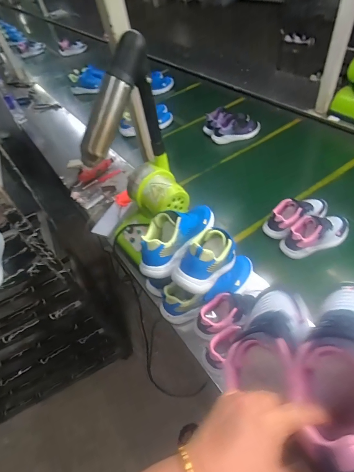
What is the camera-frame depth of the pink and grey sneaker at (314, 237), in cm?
79.4
